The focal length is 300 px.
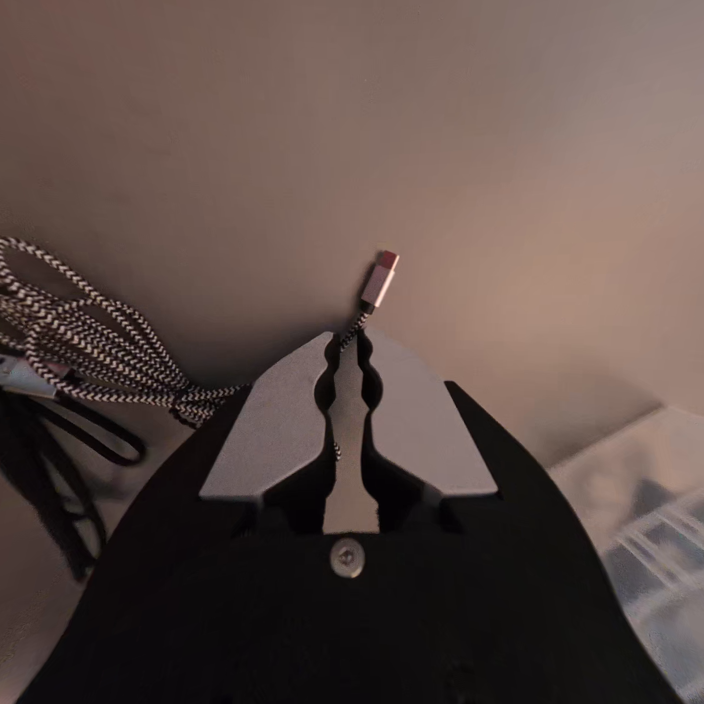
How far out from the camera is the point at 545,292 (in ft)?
0.51

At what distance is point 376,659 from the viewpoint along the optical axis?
0.131ft

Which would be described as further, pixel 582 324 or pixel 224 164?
pixel 582 324

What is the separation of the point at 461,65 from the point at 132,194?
0.14 meters

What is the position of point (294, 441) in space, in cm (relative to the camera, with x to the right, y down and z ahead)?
(-1.5, 2.3, 7.6)

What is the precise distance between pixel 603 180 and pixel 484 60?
0.257 ft

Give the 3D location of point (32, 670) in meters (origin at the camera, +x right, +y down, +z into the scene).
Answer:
(-0.206, 0.206, 0.191)

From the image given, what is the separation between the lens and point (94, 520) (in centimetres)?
15.6

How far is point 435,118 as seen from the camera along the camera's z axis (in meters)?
0.12

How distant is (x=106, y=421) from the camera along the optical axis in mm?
144

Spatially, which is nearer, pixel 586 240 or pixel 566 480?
pixel 586 240

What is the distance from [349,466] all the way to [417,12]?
207 mm

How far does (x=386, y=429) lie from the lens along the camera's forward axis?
8.0 cm

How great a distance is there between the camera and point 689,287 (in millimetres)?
166

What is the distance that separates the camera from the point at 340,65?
0.11 metres

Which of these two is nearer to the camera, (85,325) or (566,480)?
(85,325)

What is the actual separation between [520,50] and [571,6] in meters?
0.02
